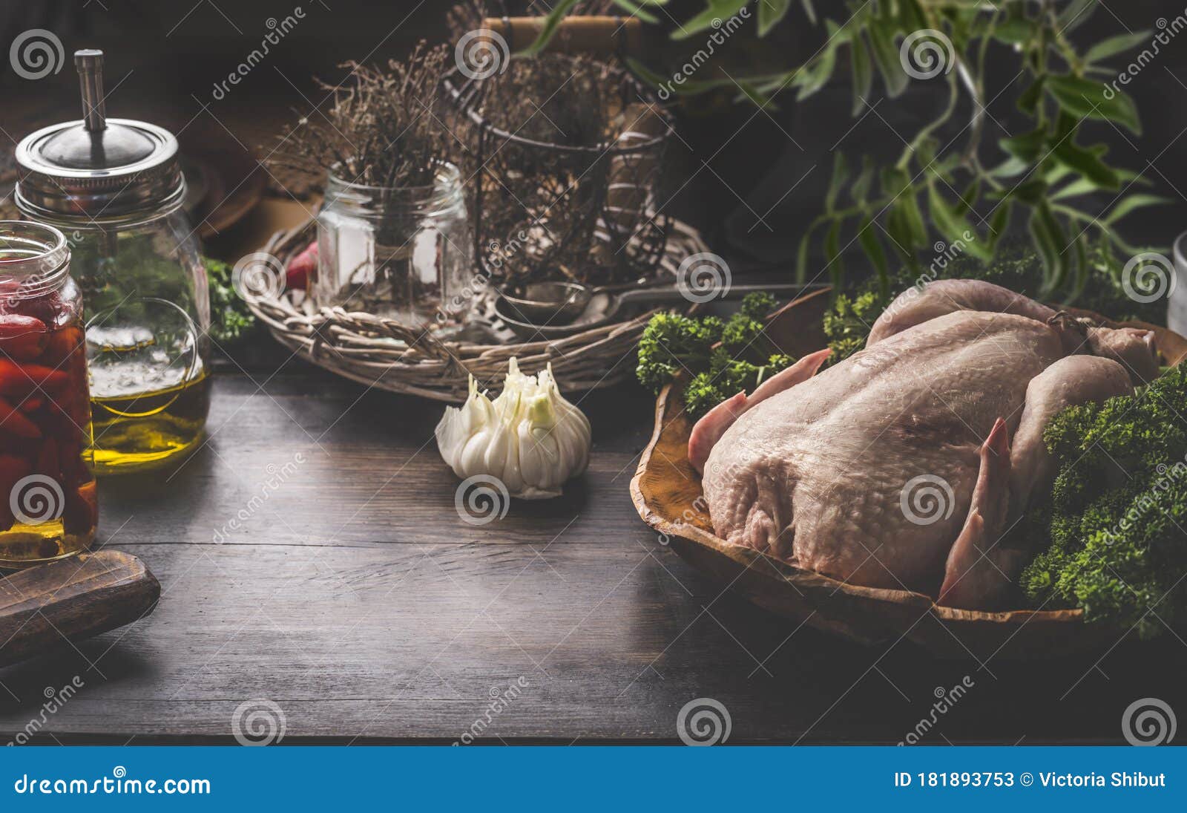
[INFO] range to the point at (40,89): 121.9 centimeters
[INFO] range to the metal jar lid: 76.5 centimeters
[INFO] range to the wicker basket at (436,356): 84.0 centimeters
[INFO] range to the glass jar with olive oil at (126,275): 80.1 centimeters
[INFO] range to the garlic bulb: 80.8 centimeters
